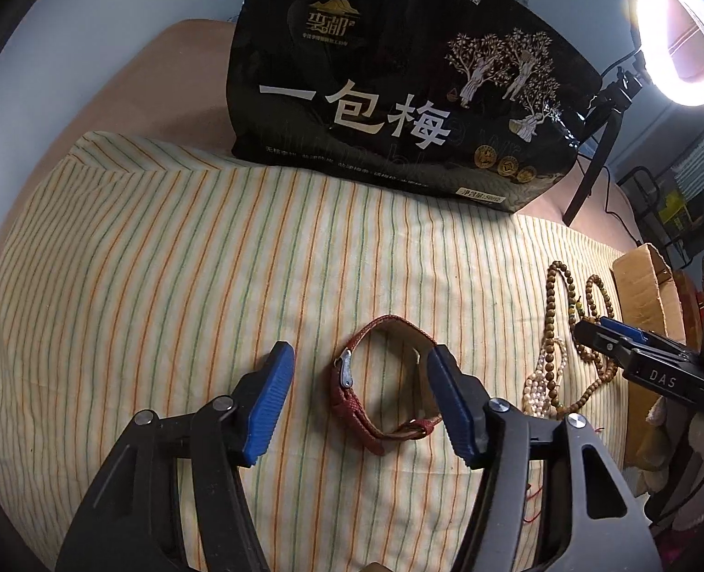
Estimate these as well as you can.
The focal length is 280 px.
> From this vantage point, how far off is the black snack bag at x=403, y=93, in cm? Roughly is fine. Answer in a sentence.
Looking through the camera, the black snack bag at x=403, y=93 is about 13 cm away.
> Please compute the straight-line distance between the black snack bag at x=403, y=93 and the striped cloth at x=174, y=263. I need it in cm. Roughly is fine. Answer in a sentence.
The straight-line distance between the black snack bag at x=403, y=93 and the striped cloth at x=174, y=263 is 15 cm.
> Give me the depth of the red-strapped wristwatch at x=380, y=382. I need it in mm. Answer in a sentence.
The z-distance from the camera to the red-strapped wristwatch at x=380, y=382 is 130 mm.
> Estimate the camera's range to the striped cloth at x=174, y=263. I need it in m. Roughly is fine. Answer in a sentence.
Measured from the camera, the striped cloth at x=174, y=263 is 0.12 m away.
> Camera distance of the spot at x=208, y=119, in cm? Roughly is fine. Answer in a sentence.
The z-distance from the camera to the spot at x=208, y=119 is 16 cm.
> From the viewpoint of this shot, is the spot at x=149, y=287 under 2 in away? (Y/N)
N
